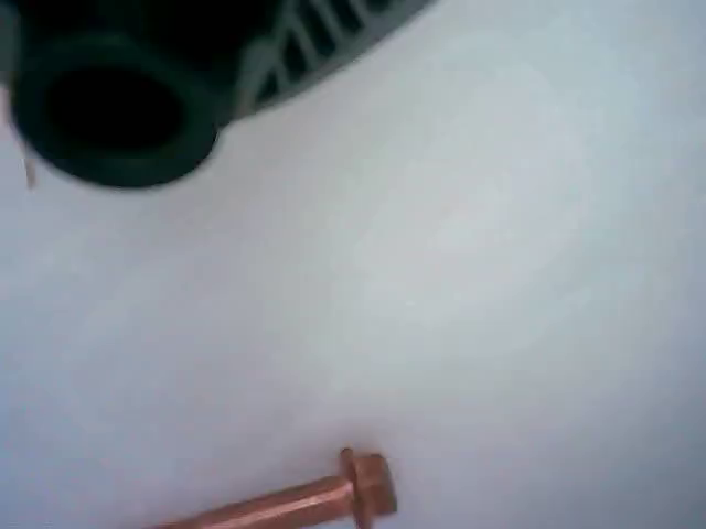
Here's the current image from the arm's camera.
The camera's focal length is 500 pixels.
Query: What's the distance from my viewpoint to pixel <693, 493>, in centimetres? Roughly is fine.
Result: 19
